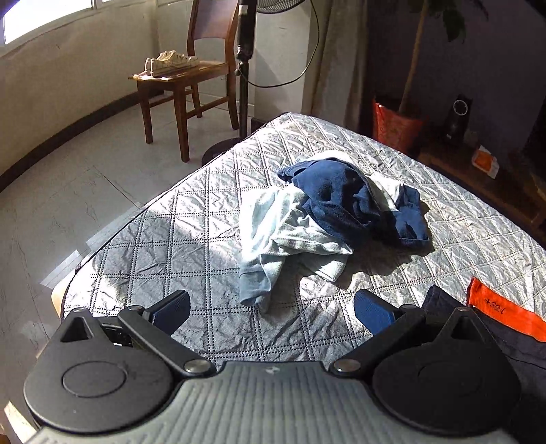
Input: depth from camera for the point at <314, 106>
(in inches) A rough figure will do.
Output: 41 in
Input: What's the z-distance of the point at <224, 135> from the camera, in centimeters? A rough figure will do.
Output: 131 cm
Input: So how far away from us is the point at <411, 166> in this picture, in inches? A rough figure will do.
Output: 19 in
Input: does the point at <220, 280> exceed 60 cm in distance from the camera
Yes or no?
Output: no
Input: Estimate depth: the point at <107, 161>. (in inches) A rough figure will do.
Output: 46 in
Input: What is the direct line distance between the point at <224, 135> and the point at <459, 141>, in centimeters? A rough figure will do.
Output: 119 cm
